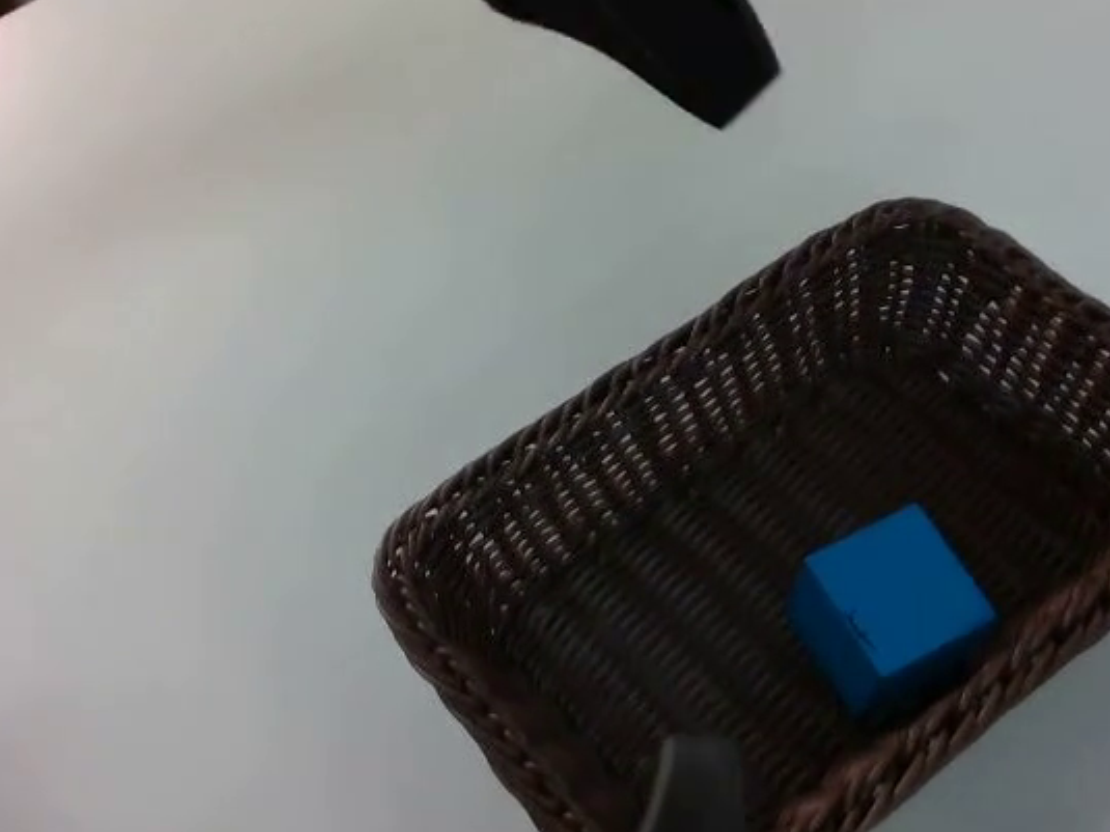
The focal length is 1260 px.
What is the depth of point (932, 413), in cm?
58.1
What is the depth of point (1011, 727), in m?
0.503
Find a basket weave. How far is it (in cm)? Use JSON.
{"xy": [581, 590], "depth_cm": 53.6}
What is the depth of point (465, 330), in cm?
62.4
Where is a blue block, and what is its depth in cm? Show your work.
Location: (886, 608)
Edge pixels: (816, 659), (957, 560)
Size in the image = √((957 − 816)² + (659 − 560)²) = 172 px
Real size ≈ 6.8 cm
Distance from the camera = focal length × real size / size in the image = 1260 × 6.8 / 172 = 49.8 cm
